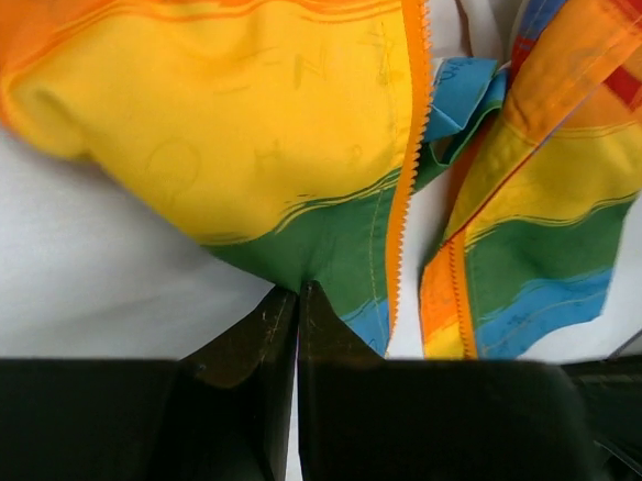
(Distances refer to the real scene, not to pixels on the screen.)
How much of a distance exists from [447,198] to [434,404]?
0.671ft

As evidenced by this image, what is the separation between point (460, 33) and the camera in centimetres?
20.7

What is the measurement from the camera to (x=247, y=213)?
11.4 centimetres

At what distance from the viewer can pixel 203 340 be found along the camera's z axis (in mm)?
152

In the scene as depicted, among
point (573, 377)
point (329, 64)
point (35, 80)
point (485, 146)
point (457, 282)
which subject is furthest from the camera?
point (457, 282)

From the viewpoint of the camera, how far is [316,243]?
13.1cm

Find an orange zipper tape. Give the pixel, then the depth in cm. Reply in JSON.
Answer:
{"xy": [403, 177], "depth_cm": 13.9}

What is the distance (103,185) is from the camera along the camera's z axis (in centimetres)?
12.9

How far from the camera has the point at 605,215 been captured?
26.1 centimetres

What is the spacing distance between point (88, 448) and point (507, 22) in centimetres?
25.6

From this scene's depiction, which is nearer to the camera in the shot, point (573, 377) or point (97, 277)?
point (97, 277)

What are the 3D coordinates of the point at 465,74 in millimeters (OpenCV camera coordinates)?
(60, -70, 179)

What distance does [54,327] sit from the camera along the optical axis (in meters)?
0.124

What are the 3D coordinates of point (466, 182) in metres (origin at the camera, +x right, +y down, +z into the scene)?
(0.070, -0.028, 0.208)

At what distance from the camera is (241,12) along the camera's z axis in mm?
104

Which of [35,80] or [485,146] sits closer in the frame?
[35,80]

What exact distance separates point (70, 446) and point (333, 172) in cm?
10.0

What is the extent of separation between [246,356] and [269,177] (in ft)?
0.166
